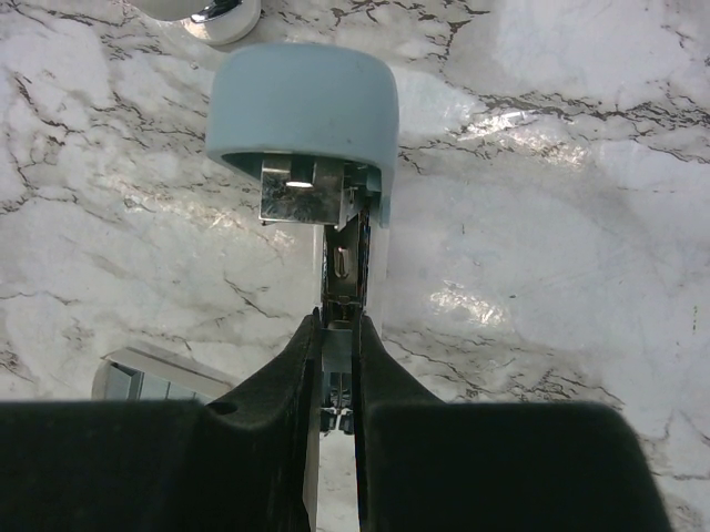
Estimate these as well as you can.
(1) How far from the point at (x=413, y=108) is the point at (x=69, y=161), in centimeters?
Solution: 14.2 centimeters
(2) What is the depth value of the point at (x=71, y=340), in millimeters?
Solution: 205 millimeters
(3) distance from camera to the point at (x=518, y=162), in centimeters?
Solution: 16.5 centimeters
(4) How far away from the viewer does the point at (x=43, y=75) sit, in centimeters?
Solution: 16.8 centimeters
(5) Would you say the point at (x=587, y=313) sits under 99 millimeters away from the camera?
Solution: no
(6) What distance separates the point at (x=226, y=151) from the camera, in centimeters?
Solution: 6.0 centimeters
